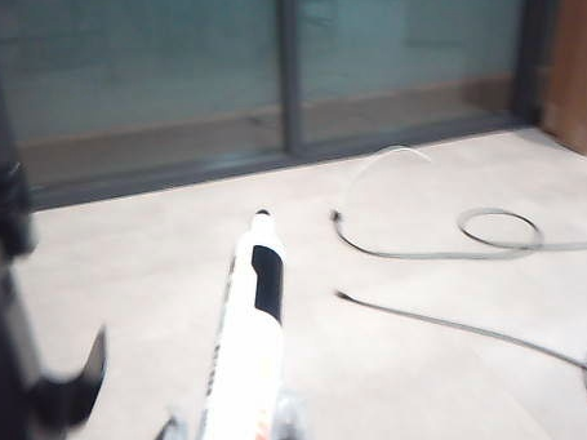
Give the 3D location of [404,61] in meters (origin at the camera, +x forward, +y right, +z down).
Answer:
(2.251, 0.427, -0.612)

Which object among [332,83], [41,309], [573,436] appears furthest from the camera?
[332,83]

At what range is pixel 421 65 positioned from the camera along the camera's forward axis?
227.9 centimetres

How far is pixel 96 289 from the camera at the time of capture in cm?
166.6

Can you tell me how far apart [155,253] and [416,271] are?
0.795 metres

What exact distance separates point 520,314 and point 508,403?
0.322 m

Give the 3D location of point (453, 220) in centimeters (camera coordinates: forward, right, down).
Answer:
(194.7, 52.7, -0.1)

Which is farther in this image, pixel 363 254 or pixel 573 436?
pixel 363 254

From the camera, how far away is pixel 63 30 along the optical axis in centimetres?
189.4

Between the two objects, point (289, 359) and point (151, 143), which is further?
point (151, 143)

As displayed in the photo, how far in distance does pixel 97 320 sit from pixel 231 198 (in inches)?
29.89

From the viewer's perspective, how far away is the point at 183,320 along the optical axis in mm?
1520

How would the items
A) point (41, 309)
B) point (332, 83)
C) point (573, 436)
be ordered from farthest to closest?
point (332, 83), point (41, 309), point (573, 436)

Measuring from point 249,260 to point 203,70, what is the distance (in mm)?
2024

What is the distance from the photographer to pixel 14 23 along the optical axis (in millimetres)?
1850

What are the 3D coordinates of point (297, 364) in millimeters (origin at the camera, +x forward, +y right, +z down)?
(1363, 9, 332)

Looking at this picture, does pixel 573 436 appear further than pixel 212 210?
No

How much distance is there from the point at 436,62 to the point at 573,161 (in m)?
0.652

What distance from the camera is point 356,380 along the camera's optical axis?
131.0cm

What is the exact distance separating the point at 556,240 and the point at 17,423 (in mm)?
1867

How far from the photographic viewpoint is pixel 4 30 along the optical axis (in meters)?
1.851

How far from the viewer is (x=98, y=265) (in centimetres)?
177.9

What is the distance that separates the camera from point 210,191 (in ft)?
7.258
